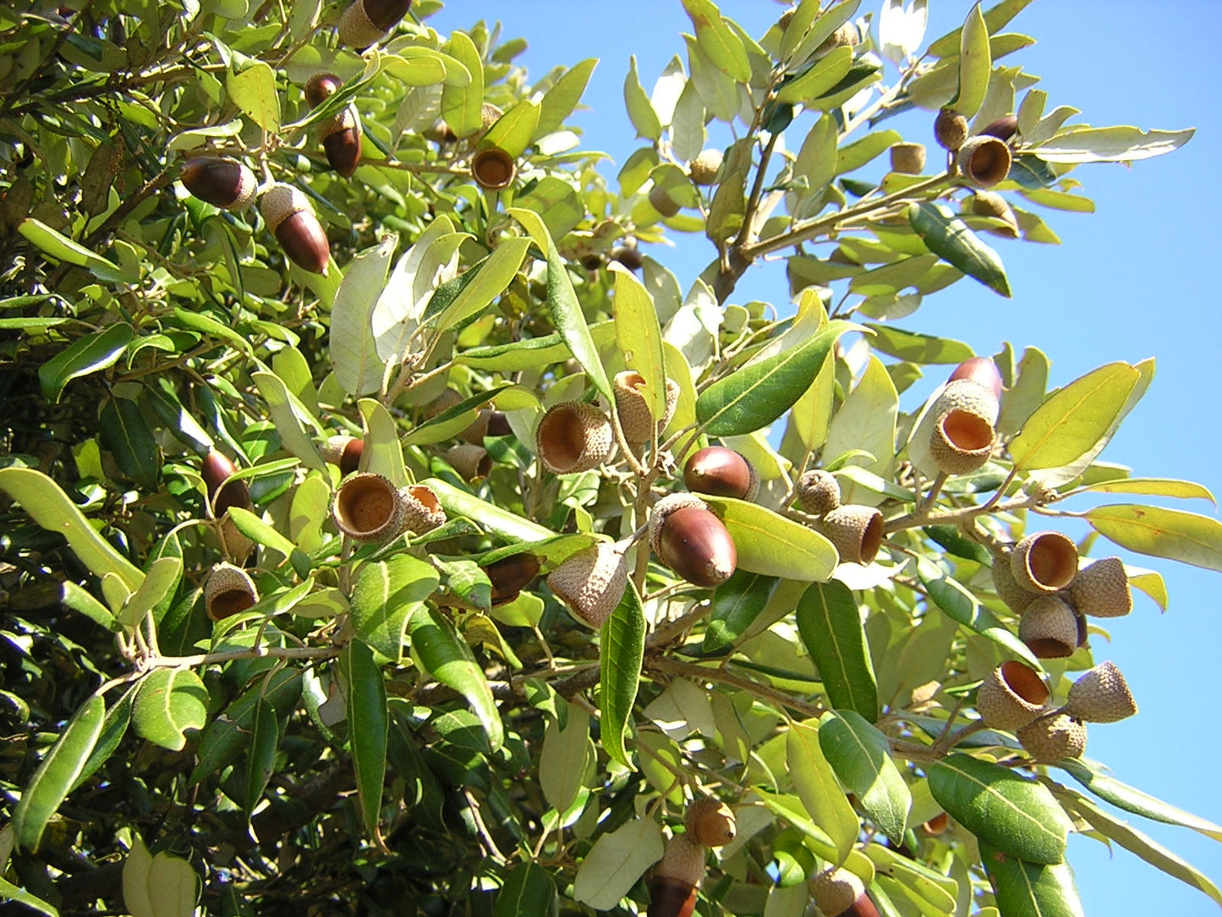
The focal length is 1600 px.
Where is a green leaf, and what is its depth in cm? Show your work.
Location: (367, 727)
Edges: (359, 642), (374, 837)
Apparent size = sqrt((374 - 359)^2 + (837 - 642)^2) = 196 px
True size ≈ 3.8 cm
Distance from the camera = focal length * true size / apparent size = 1600 * 3.8 / 196 = 31.0 cm
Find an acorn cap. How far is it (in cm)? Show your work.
Location: (592, 581)
Edges: (571, 610), (618, 544)
Apparent size = sqrt((618 - 571)^2 + (610 - 544)^2) = 81 px
True size ≈ 1.6 cm
Distance from the camera = focal length * true size / apparent size = 1600 * 1.6 / 81 = 31.6 cm
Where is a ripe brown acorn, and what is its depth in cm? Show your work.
Location: (220, 181)
Edges: (183, 169), (253, 194)
Apparent size = sqrt((253 - 183)^2 + (194 - 169)^2) = 74 px
True size ≈ 1.9 cm
Distance from the camera = focal length * true size / apparent size = 1600 * 1.9 / 74 = 41.1 cm
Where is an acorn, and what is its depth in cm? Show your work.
Location: (296, 227)
Edges: (276, 183), (323, 274)
Apparent size = sqrt((323 - 276)^2 + (274 - 183)^2) = 102 px
True size ≈ 2.7 cm
Distance from the camera = focal length * true size / apparent size = 1600 * 2.7 / 102 = 42.4 cm
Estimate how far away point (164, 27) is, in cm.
44.4
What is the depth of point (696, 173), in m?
0.529
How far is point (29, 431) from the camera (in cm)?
46.6
